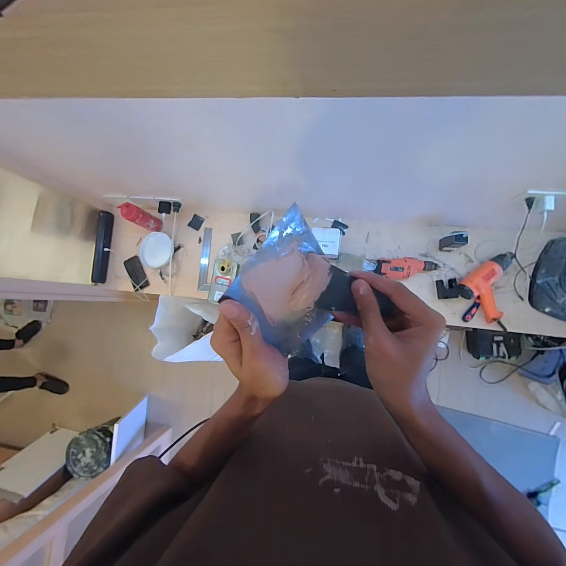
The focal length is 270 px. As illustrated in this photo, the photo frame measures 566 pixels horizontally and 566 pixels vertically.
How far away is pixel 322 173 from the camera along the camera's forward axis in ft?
3.71

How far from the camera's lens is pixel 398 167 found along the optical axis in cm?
104.9

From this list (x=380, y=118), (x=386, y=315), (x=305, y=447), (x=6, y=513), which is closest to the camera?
(x=386, y=315)

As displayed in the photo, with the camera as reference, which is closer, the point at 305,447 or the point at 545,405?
the point at 305,447

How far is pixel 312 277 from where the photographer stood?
247 millimetres

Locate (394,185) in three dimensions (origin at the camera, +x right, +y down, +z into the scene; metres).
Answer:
(0.452, -0.393, 1.089)

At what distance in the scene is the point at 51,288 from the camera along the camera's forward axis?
1.28 m

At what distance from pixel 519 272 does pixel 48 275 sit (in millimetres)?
2044

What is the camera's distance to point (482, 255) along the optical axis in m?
1.11

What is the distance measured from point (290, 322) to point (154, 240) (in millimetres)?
1212

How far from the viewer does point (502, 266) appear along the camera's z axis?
104.7 cm

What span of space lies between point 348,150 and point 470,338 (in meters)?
1.51

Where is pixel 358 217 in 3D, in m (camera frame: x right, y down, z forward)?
(0.328, -0.286, 1.169)

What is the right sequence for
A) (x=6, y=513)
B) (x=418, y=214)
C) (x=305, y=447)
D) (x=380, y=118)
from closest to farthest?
(x=305, y=447), (x=380, y=118), (x=418, y=214), (x=6, y=513)

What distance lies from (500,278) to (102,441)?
2.51m

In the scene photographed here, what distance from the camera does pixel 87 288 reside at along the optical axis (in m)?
1.35

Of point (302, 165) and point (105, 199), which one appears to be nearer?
point (302, 165)

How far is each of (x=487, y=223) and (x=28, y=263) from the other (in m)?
2.00

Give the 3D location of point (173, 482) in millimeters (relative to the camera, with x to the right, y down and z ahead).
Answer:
(-125, 228, 307)

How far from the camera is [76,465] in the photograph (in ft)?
6.00

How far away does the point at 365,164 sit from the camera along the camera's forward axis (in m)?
1.08

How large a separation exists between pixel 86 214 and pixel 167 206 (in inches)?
16.88
